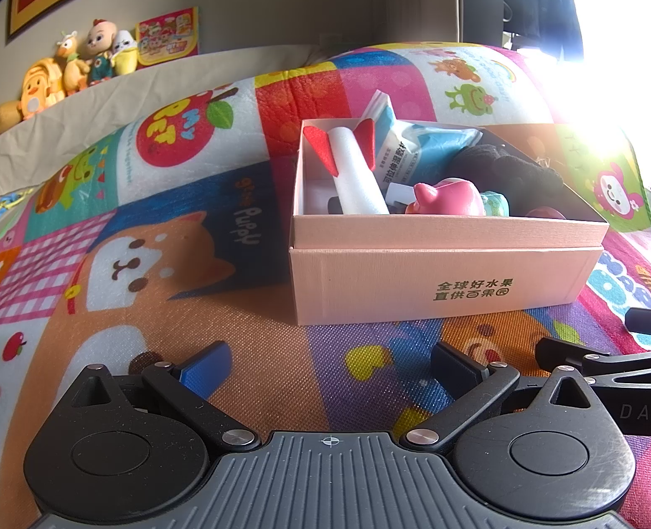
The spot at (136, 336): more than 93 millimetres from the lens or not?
yes
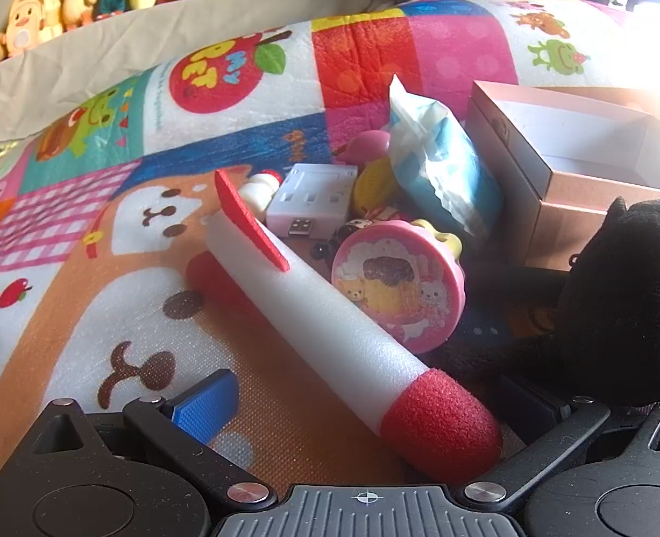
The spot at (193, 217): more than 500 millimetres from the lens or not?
no
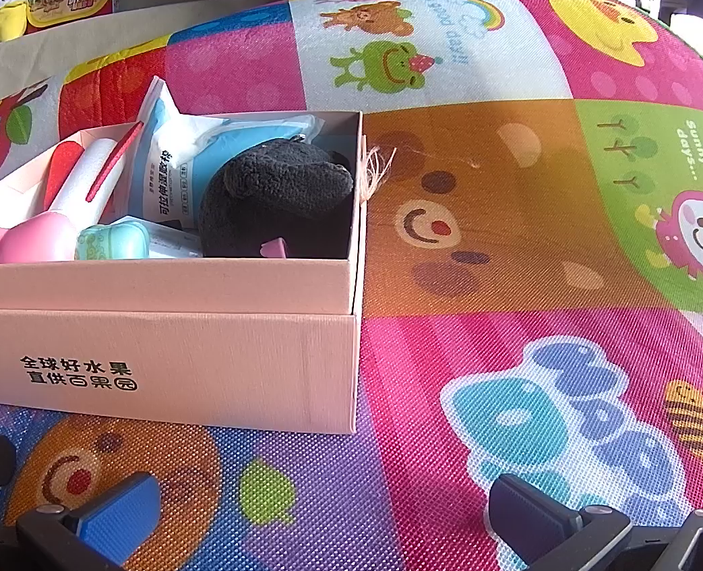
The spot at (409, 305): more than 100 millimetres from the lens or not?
yes
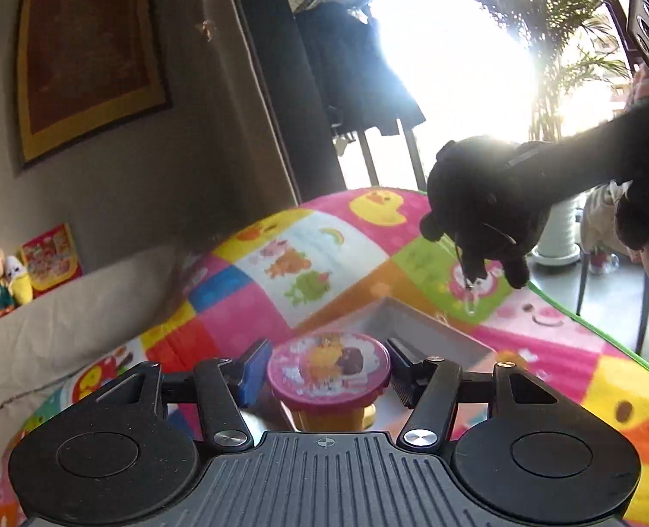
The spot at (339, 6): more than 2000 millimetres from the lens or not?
no
